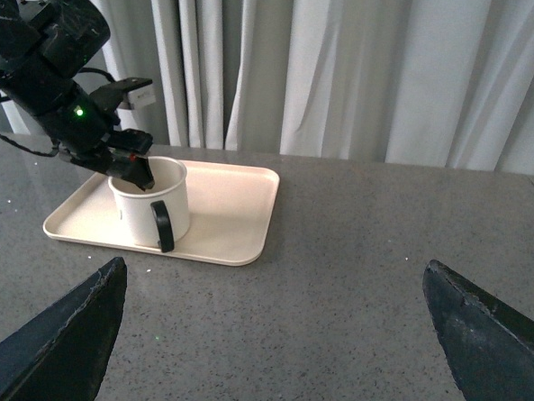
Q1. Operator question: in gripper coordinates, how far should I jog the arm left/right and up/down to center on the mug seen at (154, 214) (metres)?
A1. left by 0.113, down by 0.159

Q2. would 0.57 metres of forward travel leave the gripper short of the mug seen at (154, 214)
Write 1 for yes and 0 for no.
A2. 0

